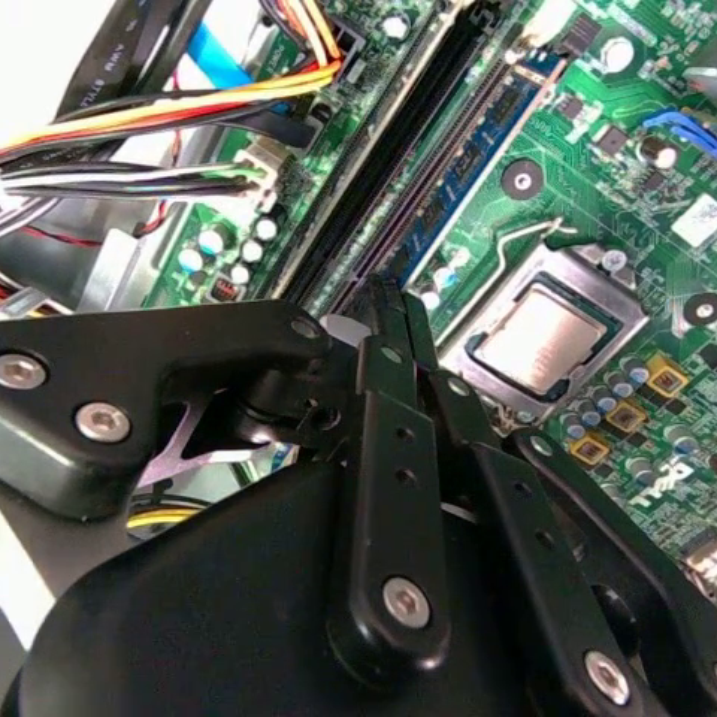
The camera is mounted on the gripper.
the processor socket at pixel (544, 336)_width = 3 cm
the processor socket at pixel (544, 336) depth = 19 cm
